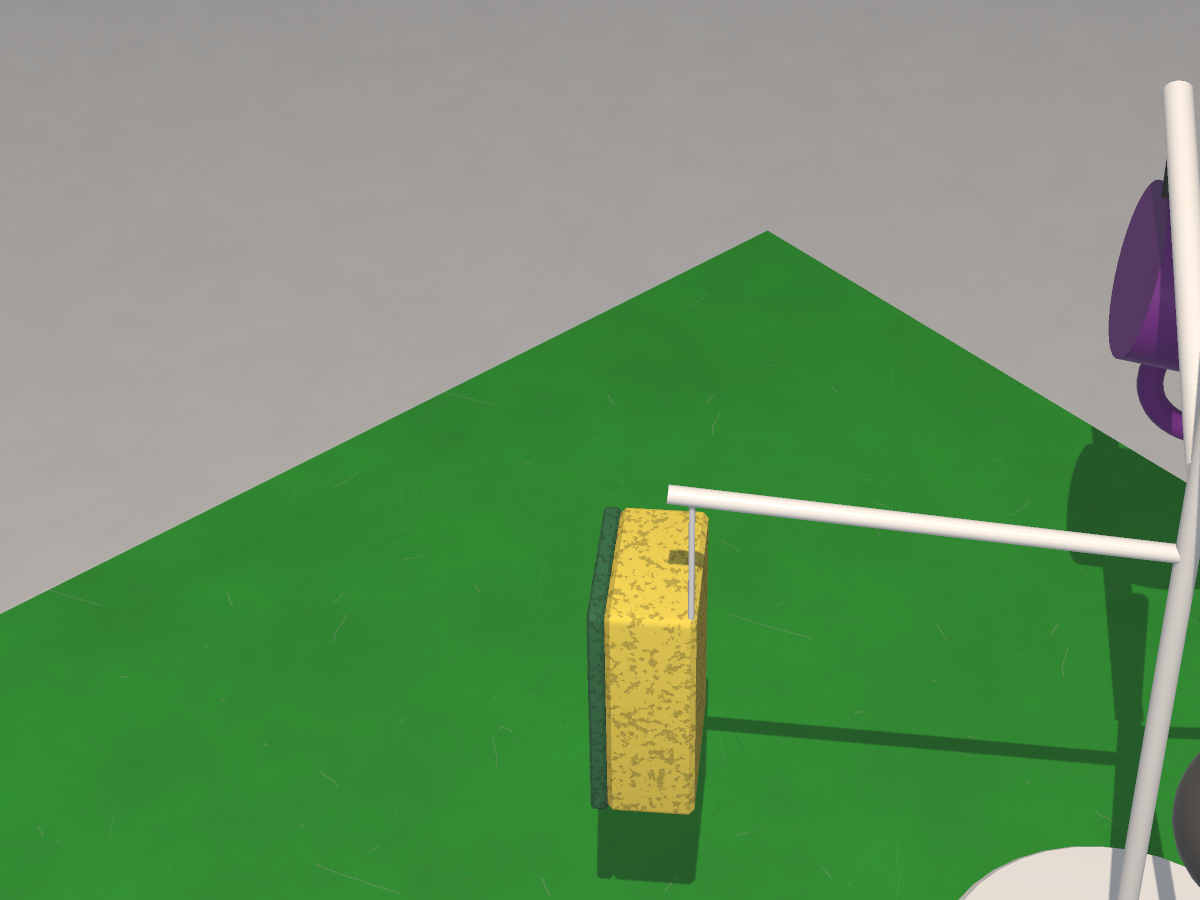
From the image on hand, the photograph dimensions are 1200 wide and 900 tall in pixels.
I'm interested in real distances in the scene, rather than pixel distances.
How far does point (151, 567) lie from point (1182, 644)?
0.516 m

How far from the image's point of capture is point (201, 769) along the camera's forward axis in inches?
41.21

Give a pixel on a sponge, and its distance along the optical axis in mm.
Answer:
(646, 661), 852 mm

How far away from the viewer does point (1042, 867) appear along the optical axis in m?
0.978

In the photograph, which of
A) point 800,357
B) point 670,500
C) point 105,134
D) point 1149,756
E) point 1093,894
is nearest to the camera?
point 670,500

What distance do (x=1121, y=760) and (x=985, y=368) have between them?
0.279 m

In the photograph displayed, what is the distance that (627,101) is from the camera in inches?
115.18

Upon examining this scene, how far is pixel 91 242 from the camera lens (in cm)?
270.7

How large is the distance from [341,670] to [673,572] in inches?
10.91

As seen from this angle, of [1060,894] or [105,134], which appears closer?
[1060,894]

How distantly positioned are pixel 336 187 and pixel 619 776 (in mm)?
1967

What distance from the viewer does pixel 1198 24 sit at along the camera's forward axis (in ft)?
10.005

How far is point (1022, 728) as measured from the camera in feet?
3.472

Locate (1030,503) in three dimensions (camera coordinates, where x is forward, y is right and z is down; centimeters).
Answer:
(117.6, 20.4, 2.5)

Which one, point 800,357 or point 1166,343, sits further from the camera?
point 800,357

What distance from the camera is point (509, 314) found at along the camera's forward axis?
2.588 metres

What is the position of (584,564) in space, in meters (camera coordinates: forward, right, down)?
(1.146, -0.007, 0.053)

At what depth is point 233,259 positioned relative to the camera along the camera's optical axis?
267.7 centimetres
